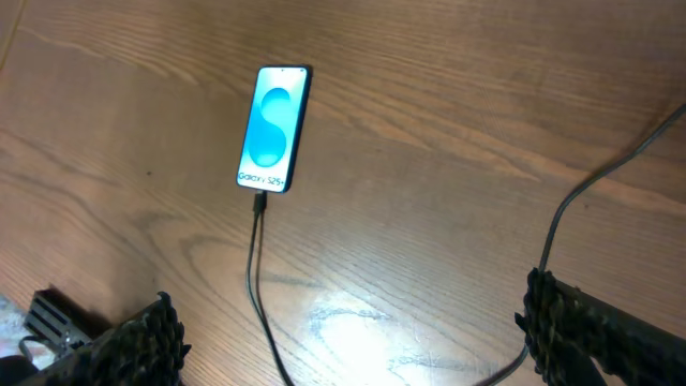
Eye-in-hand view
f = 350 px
[request] Can you tell me how I should move the hand, sideways, vertically and forward or back, to get to the phone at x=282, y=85, in centimetres? Round it.
[reply] 7 to the left; 1 up; 38 forward
